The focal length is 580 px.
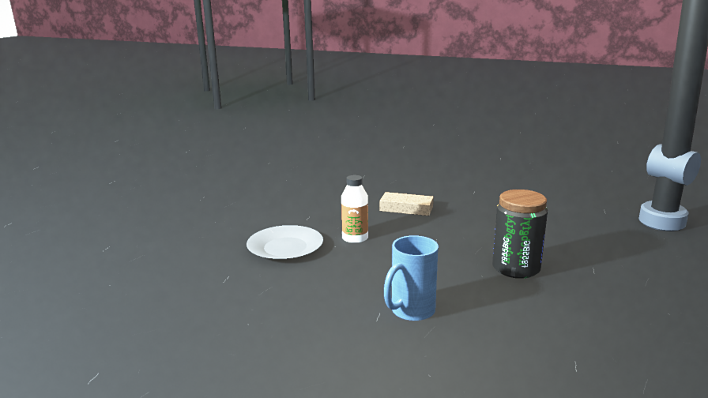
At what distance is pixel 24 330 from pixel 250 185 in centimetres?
66.1

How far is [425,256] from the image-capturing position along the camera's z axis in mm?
848

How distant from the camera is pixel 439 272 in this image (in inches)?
40.41

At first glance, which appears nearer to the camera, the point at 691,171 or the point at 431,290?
the point at 431,290

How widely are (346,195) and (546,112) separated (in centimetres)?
127.0

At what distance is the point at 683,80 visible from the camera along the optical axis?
3.497 feet

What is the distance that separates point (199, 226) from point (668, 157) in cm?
95.8

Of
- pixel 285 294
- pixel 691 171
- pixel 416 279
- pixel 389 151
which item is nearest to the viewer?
pixel 416 279

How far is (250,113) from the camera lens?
2.18 m

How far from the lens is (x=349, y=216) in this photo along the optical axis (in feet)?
3.68

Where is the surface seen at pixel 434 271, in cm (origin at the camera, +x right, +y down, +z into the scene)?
(12.1, 10.9, 87.0)

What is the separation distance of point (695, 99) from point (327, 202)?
0.77 metres

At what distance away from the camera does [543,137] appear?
5.937ft

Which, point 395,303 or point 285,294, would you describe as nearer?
point 395,303

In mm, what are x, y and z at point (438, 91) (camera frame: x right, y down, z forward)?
(364, -467, 2507)

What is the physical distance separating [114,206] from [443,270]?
2.570 ft

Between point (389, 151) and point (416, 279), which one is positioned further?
point (389, 151)

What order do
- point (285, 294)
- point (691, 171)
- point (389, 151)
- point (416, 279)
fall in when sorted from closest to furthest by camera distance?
point (416, 279), point (285, 294), point (691, 171), point (389, 151)

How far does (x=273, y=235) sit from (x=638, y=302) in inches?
26.10

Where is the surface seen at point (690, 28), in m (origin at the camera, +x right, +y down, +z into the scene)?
(0.597, -0.302, 1.028)

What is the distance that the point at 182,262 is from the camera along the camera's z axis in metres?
1.07

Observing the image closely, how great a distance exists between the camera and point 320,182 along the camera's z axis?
4.797 ft

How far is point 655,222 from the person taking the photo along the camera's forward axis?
1169 millimetres
